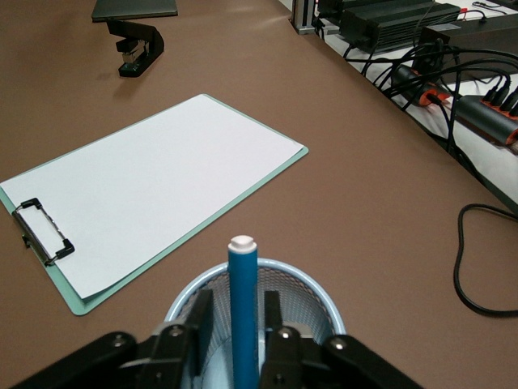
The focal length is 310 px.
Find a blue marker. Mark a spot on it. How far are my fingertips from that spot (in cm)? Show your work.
Where the fingertips would meet: pixel (240, 310), depth ≈ 16.4 cm
Blue marker: pixel (243, 317), depth ≈ 13.4 cm
Ahead = object depth − fingertip depth = 13.4 − 16.4 = -3.0 cm
Right of the fingertips ≈ 0.3 cm
Down from the fingertips ≈ -0.8 cm
Straight-line distance = √(ahead² + right² + down²) = √((-3.0)² + 0.3² + (-0.8)²) = 3.1 cm
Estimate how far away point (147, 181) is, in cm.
36.2
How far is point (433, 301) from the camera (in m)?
0.263
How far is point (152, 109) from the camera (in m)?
0.479
